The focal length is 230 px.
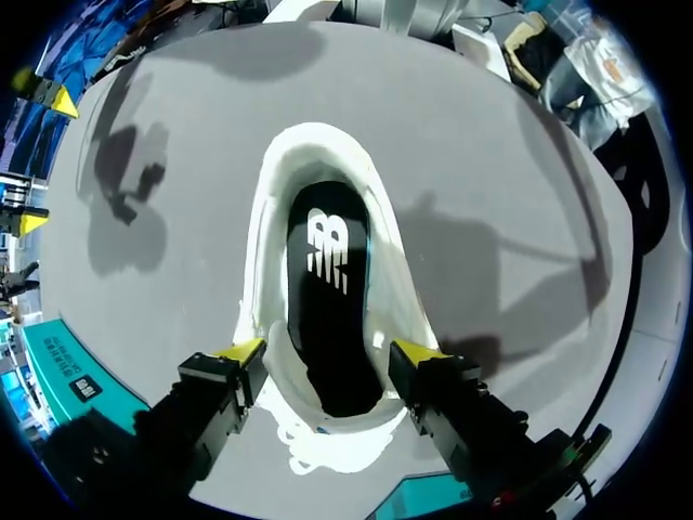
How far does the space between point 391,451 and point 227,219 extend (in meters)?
0.327

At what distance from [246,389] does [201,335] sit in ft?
0.576

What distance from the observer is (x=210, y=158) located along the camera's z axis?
198 mm

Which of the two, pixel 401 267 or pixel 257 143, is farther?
pixel 257 143

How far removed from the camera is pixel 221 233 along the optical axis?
0.655 feet

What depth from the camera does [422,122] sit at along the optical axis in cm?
19.8

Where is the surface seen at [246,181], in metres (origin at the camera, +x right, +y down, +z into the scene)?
(-0.089, -0.075, 0.199)

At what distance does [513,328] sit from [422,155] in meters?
0.222

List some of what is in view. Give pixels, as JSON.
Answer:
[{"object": "shoe", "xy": [272, 217]}, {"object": "black insole", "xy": [325, 294]}]

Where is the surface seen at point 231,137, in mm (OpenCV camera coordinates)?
(-113, -128, 197)

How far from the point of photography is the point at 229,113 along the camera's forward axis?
0.643 feet

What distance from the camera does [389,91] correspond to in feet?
0.645

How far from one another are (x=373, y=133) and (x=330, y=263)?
136mm

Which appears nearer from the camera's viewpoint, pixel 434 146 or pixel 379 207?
pixel 379 207

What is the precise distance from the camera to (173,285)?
20.0cm

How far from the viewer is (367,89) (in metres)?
0.197

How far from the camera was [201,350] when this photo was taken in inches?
7.94
